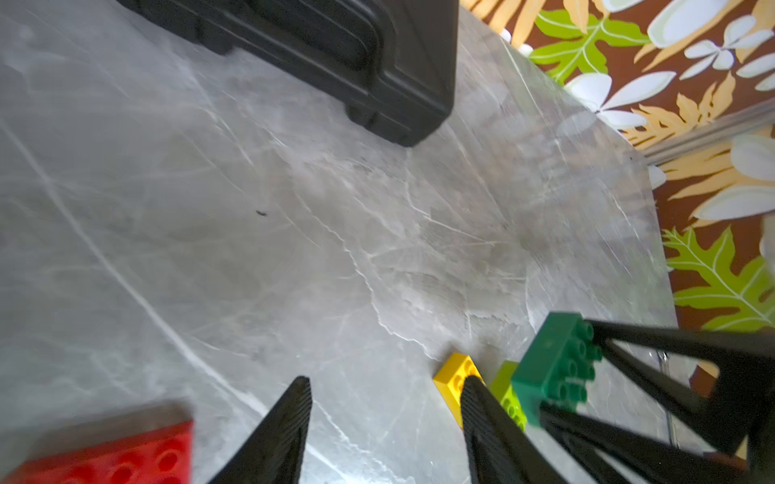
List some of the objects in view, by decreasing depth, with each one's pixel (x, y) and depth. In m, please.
yellow toy brick: [449, 380]; 0.218 m
black plastic case: [391, 63]; 0.189 m
lime green toy brick: [556, 368]; 0.149 m
red toy brick: [162, 455]; 0.127 m

